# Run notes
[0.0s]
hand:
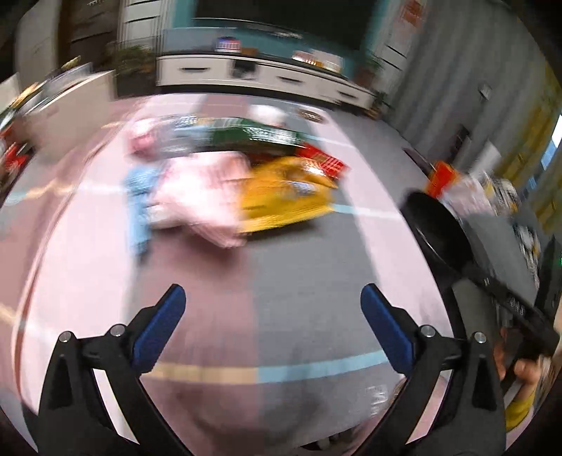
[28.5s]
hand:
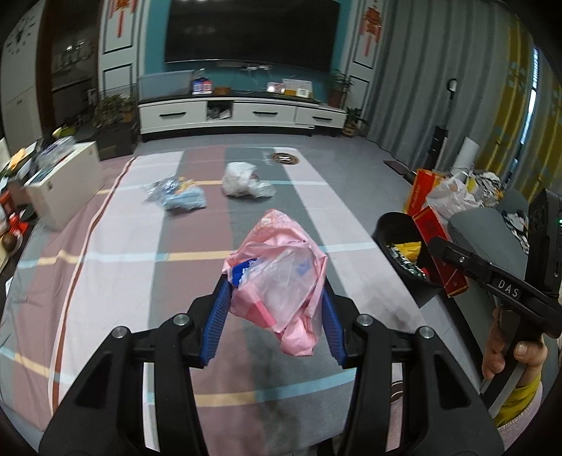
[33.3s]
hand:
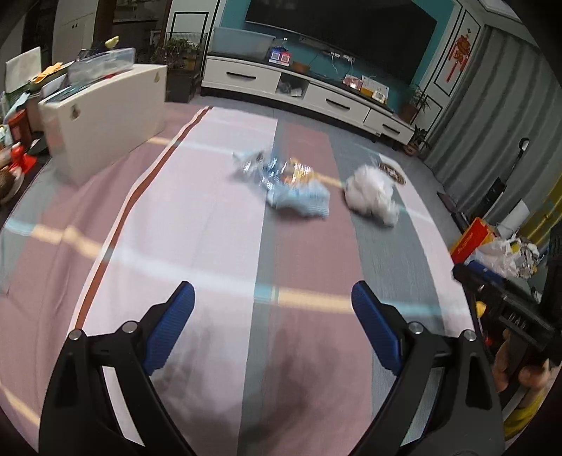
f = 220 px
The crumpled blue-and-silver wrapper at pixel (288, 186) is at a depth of 0.24 metres.
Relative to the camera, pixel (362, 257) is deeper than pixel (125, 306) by 0.11 metres.
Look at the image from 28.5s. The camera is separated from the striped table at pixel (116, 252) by 0.28 metres.
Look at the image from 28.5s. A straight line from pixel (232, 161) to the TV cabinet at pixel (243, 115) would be 1.43 metres long.
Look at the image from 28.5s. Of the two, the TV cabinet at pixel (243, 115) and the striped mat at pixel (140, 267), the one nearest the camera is the striped mat.
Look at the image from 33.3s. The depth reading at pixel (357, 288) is 0.10 metres.
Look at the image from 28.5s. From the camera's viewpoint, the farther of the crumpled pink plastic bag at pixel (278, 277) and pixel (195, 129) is pixel (195, 129).
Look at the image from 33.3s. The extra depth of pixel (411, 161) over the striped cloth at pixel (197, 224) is 1.70 metres.
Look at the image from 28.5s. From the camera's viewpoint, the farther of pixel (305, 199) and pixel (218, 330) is pixel (305, 199).
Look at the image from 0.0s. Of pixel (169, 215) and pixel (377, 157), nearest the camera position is pixel (169, 215).
